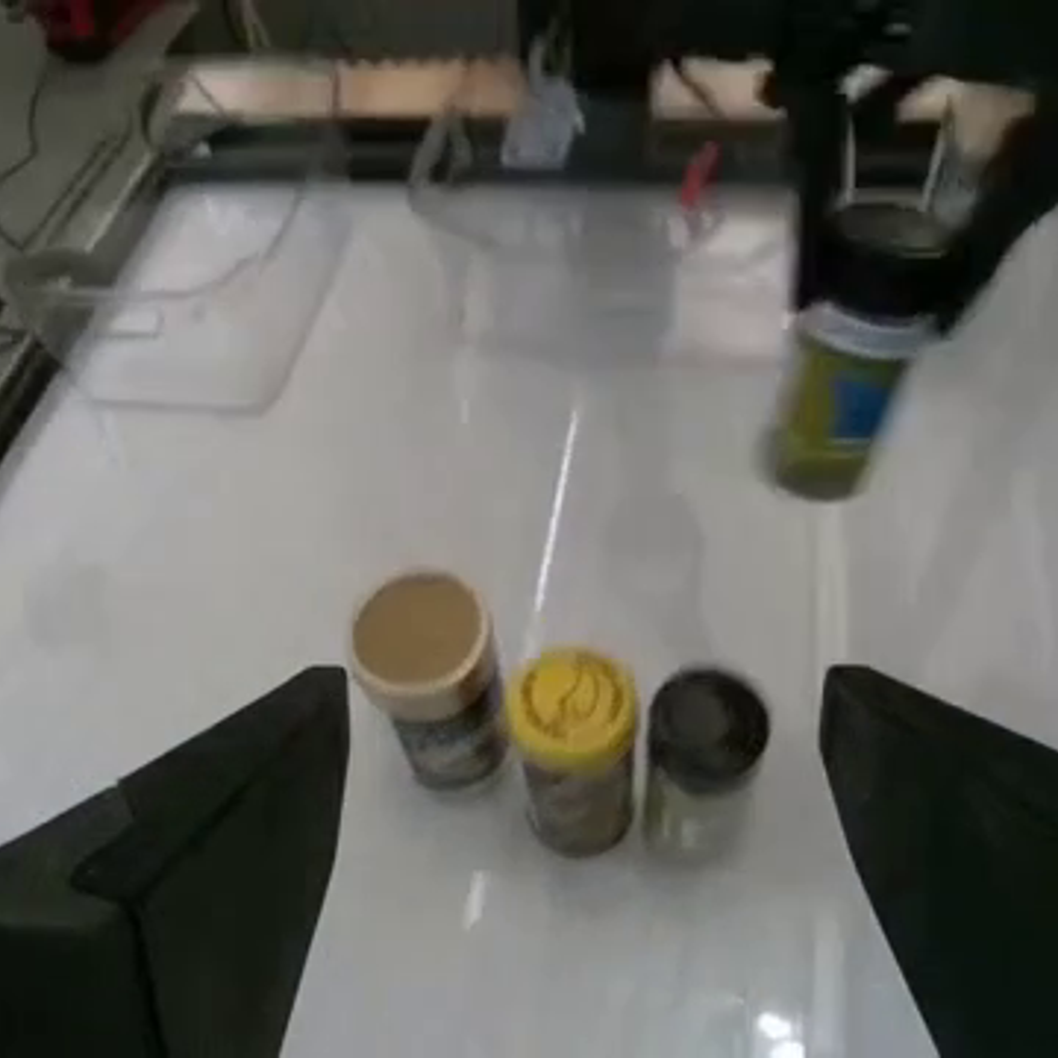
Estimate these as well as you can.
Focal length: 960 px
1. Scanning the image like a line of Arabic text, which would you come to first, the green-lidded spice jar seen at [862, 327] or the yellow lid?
The green-lidded spice jar
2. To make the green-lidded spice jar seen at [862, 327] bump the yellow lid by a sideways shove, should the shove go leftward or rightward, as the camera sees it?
Leftward
